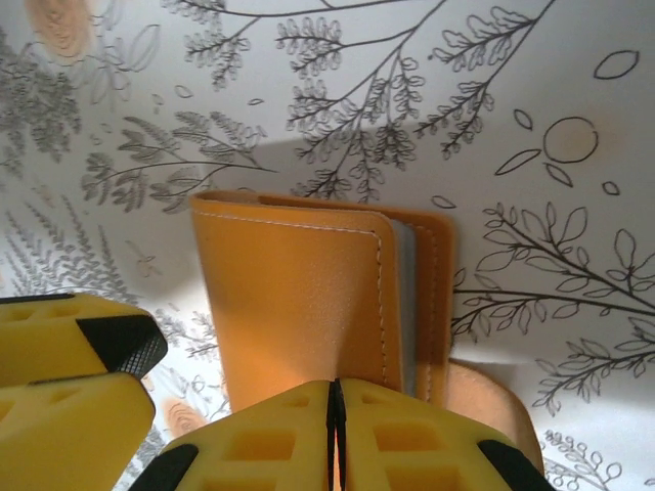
Using depth, how far is the light grey card near (405, 307) from pixel (187, 75)?
Answer: roughly 9 cm
Using depth, how far is pixel (628, 362) from pixel (42, 236)?
Answer: roughly 26 cm
Using depth, how far is pixel (162, 403) from pixel (216, 34)?
Answer: roughly 18 cm
Using depth, how far is pixel (323, 203) from pixel (311, 287)?
Answer: roughly 3 cm
Estimate the camera's range to the light grey card near (405, 307).
Answer: roughly 9 cm
